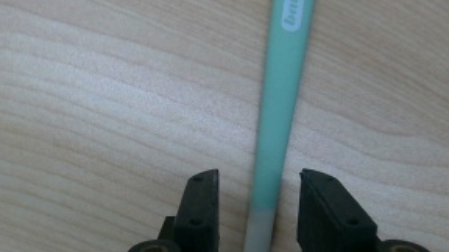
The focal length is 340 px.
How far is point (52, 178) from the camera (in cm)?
12.7
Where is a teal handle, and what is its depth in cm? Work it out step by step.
Pixel: (293, 5)
Endpoints: (262, 96), (296, 100)
Size in pixels = sqrt((296 - 262)^2 + (100 - 96)^2) = 34 px
Actual size ≈ 1.2 cm
Distance from the camera = focal length * actual size / size in pixels = 340 * 1.2 / 34 = 12.0 cm
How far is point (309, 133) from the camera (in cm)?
12.7
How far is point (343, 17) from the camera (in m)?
0.127
